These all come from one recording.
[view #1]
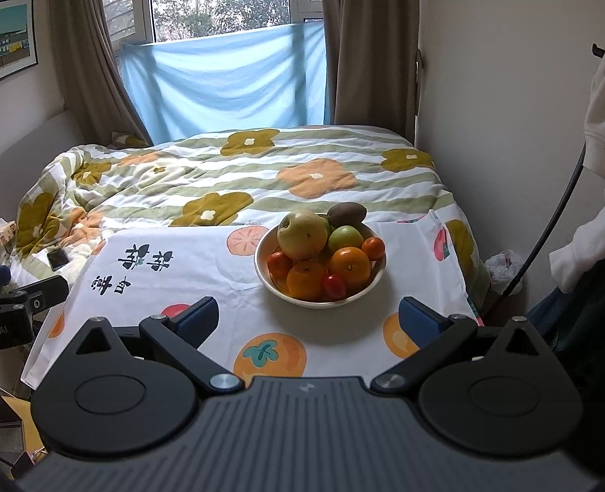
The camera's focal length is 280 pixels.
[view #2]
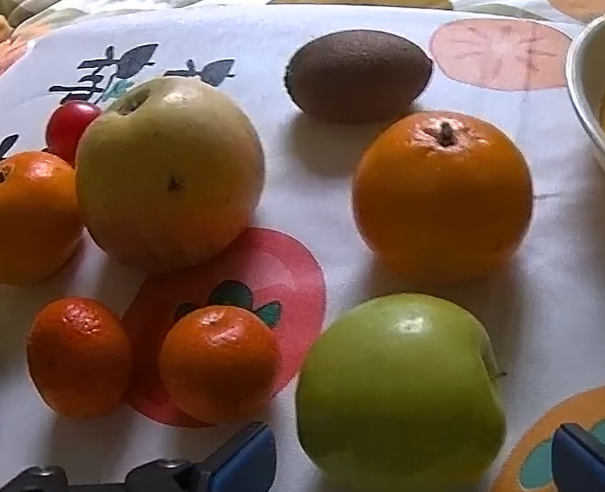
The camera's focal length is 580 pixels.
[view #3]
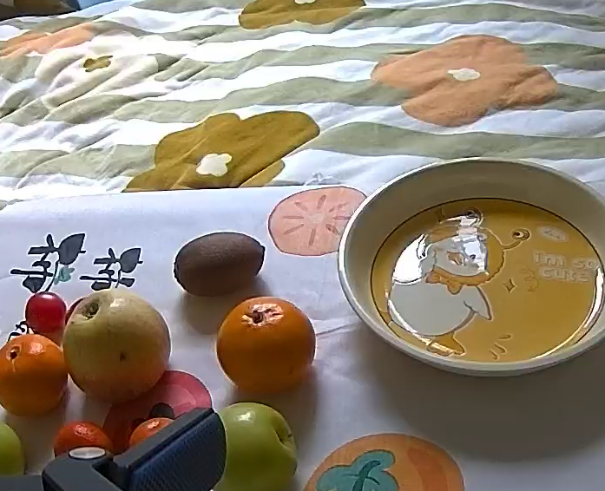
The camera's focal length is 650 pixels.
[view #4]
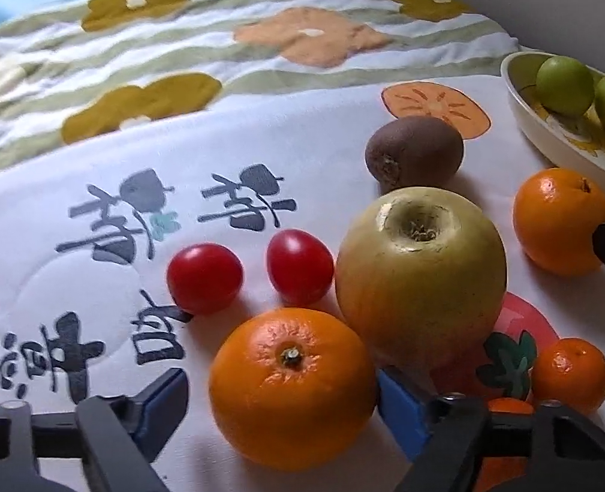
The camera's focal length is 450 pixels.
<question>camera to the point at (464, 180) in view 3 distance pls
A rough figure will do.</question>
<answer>Approximately 49 cm.</answer>
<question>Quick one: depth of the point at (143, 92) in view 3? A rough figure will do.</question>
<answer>Approximately 115 cm.</answer>
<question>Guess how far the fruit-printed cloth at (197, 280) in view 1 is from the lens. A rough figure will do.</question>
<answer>Approximately 44 cm.</answer>
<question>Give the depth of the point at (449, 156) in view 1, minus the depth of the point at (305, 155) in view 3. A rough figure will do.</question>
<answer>28 cm.</answer>
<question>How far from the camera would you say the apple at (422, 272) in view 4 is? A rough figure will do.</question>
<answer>Approximately 15 cm.</answer>
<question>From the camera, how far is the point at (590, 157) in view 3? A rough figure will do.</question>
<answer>Approximately 80 cm.</answer>
